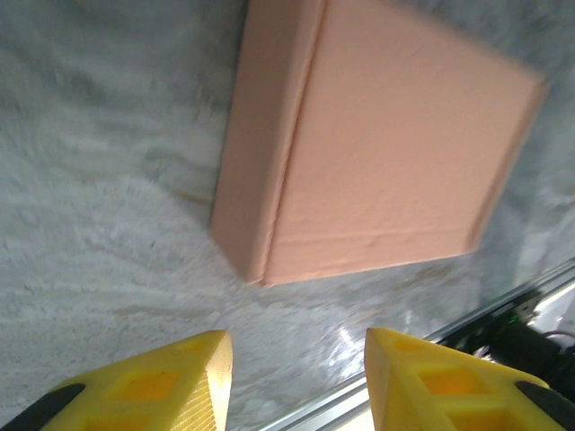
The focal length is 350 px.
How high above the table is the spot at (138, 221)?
0.000 meters
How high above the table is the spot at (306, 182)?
0.043 meters
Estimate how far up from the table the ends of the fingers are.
0.080 meters
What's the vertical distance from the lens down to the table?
0.134 meters
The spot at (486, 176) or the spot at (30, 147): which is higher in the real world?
The spot at (486, 176)
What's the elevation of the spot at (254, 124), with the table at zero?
0.024 meters
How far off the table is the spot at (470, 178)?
0.043 meters
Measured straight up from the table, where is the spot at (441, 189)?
0.043 meters
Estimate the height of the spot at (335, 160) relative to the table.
0.043 meters
